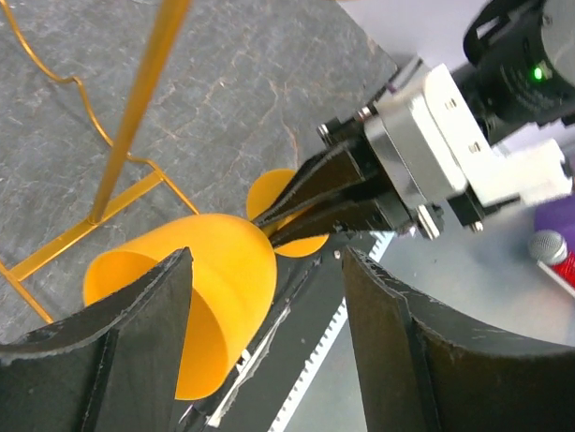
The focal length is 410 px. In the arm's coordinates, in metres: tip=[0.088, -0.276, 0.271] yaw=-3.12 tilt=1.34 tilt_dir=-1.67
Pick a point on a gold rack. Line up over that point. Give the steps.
Gold rack: at (166, 17)
Going straight down, the gripper lands at: (227, 284)
Offset right in the image ≈ -0.049 m
Offset up in the image ≈ 0.087 m
Image right, in the arm's axes = (cos(yaw), sin(yaw)) = (cos(-3.12), sin(-3.12)) = (-1.000, -0.022)
Image up, in the arm's axes = (-sin(yaw), cos(yaw)) = (0.022, -1.000)
Move = offset right × image right + offset up × image up = -0.049 × (-1.000, -0.022) + 0.087 × (0.022, -1.000) = (0.051, -0.086) m
Target = tip + move = (0.088, -0.276) + (0.051, -0.086) = (0.139, -0.362) m
Distance to move = √(0.051² + (-0.086)²) = 0.100 m
Already lined up (within 0.02 m)? 0.100 ≥ 0.02, so no
